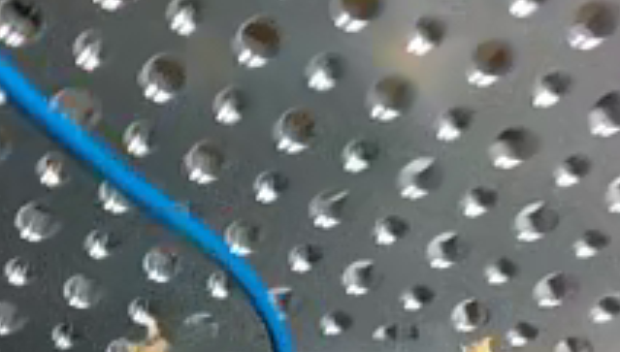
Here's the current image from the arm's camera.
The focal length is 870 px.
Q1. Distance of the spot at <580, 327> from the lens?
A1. 20.8 centimetres.

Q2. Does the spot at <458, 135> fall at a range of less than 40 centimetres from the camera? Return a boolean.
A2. True

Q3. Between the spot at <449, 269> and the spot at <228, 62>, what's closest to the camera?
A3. The spot at <228, 62>.

